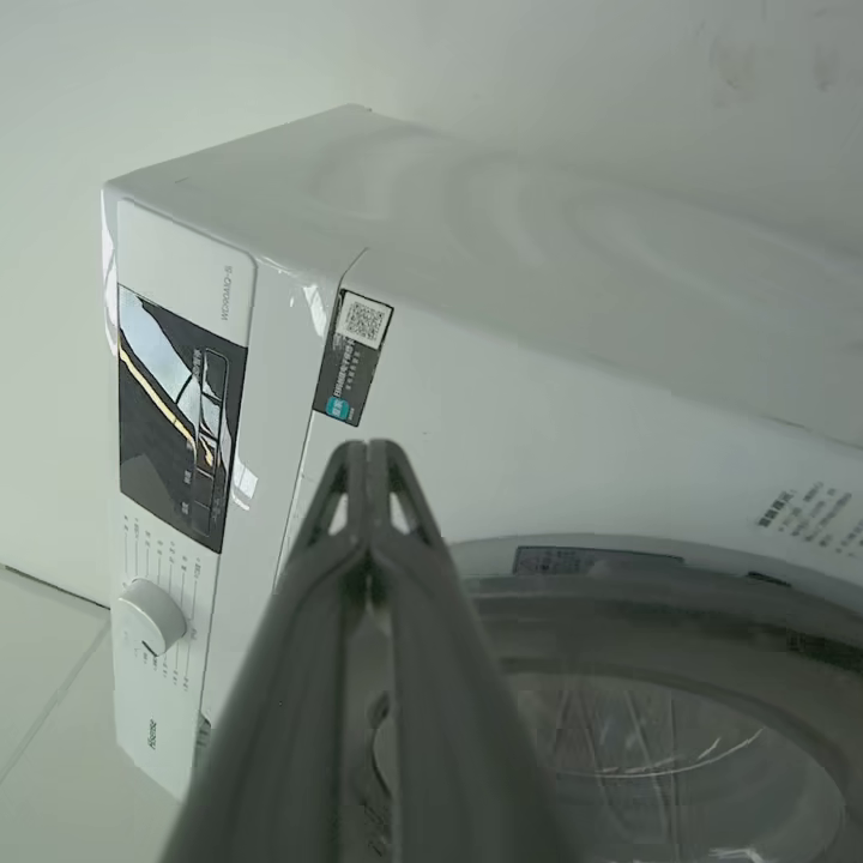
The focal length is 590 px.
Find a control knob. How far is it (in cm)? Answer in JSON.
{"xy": [151, 617], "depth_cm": 42.9}
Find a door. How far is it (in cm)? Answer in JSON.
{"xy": [676, 744], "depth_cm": 43.1}
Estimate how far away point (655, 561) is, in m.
0.28
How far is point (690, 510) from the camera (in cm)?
27.2
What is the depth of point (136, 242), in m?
0.30
